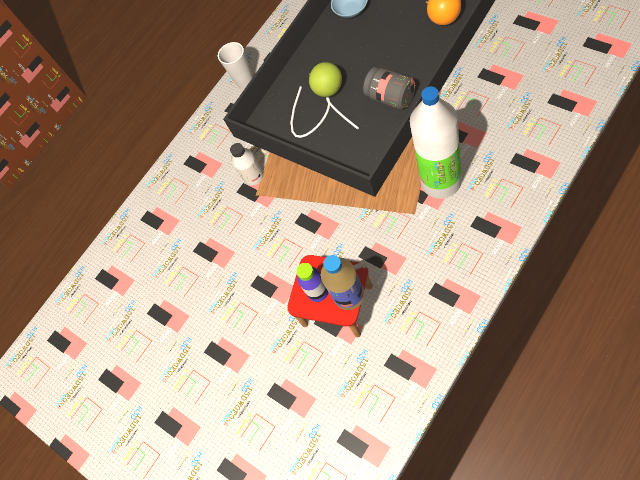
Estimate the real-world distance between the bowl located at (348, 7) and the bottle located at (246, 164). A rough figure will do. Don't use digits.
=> fifty-four centimetres
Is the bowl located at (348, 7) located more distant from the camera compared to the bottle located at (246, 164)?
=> yes
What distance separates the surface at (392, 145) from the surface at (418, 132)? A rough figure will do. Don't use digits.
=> twenty centimetres
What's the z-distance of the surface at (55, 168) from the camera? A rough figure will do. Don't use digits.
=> two hundred fifty-seven centimetres
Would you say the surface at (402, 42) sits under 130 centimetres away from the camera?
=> no
